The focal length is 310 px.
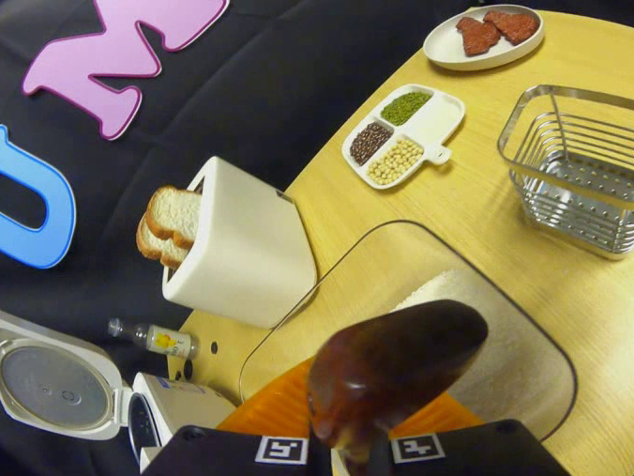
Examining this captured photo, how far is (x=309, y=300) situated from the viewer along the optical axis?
351 millimetres

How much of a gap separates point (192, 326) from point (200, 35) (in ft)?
2.174

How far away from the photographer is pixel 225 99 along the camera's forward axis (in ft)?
1.572

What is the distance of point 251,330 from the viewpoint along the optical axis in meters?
0.425

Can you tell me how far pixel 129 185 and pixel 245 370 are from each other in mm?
437

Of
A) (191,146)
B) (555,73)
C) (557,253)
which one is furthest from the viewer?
(191,146)

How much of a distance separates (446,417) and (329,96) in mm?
604

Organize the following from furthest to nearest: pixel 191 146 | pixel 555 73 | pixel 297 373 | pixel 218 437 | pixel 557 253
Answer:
pixel 191 146 > pixel 555 73 > pixel 557 253 > pixel 297 373 > pixel 218 437

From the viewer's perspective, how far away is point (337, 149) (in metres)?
0.455

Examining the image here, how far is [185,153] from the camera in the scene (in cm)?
51.0

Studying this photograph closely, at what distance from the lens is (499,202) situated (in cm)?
22.1

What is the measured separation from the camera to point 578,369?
11.9 centimetres

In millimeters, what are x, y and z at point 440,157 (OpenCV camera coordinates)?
(123, -92, 272)

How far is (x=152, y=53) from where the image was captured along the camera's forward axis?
37.3 cm

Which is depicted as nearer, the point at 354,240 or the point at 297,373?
the point at 297,373

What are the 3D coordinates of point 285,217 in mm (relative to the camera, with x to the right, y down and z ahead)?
(-43, -31, 401)

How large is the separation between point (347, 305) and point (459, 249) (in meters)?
0.134

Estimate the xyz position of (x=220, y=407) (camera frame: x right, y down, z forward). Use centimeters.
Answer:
(-12.6, 24.1, 30.5)

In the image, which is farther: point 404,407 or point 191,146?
point 191,146

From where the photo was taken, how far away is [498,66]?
0.870ft

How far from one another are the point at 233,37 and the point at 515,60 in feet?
1.518

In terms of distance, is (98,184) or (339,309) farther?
(98,184)

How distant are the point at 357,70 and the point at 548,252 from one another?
54.0cm
